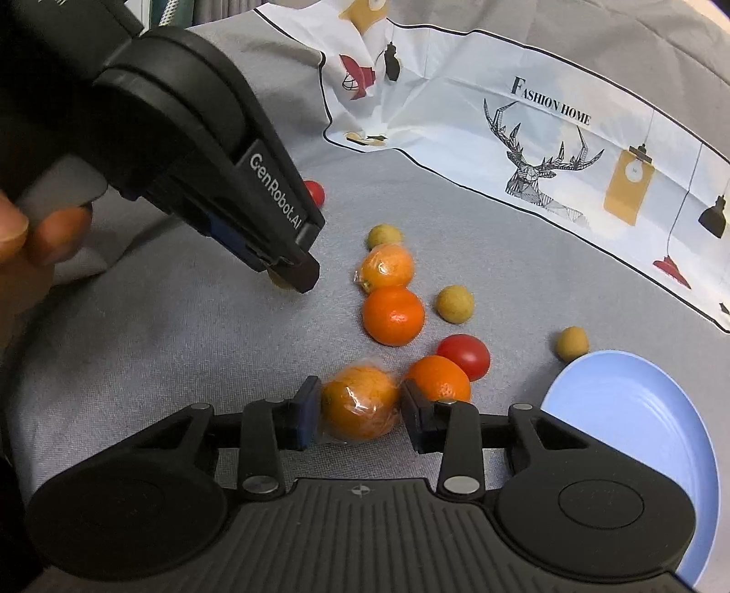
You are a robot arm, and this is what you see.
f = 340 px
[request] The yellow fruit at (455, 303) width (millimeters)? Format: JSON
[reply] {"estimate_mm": 27}
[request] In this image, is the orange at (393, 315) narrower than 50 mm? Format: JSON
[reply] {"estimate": true}
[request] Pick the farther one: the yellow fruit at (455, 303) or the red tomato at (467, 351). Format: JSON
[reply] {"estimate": "yellow fruit"}
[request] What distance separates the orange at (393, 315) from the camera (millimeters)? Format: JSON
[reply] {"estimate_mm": 200}
